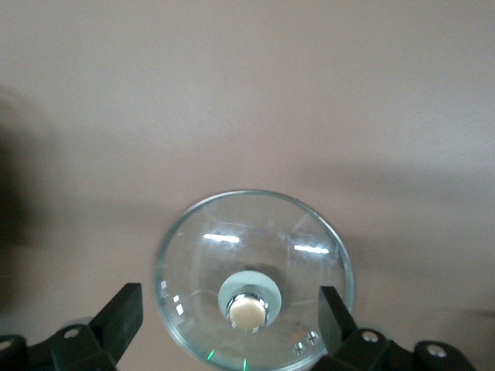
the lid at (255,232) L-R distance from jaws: right by 0.7 inches
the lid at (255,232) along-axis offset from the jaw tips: 7.4 inches
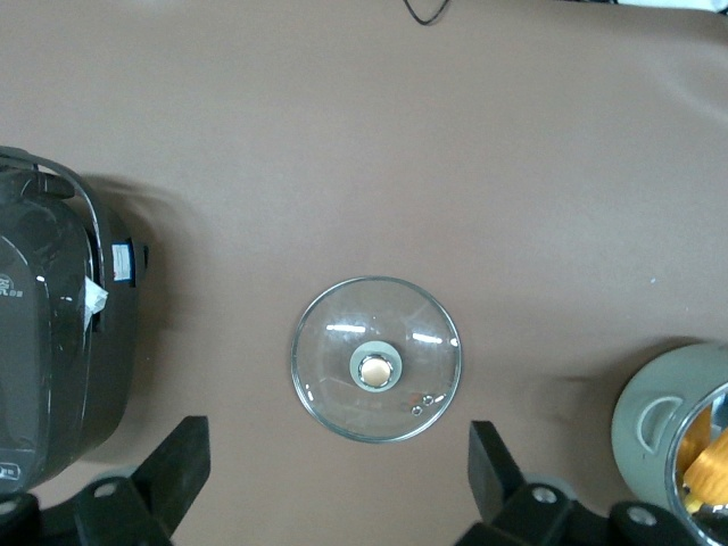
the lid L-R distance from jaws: right by 0.8 inches
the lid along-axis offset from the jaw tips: 16.0 inches
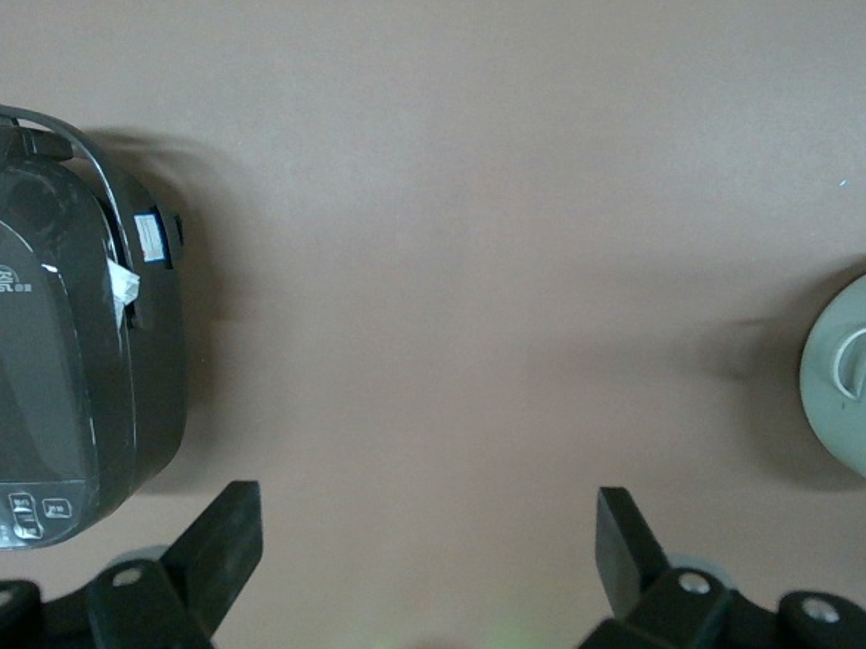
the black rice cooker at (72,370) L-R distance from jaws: left by 12.2 inches
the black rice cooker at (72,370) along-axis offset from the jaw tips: 11.7 inches
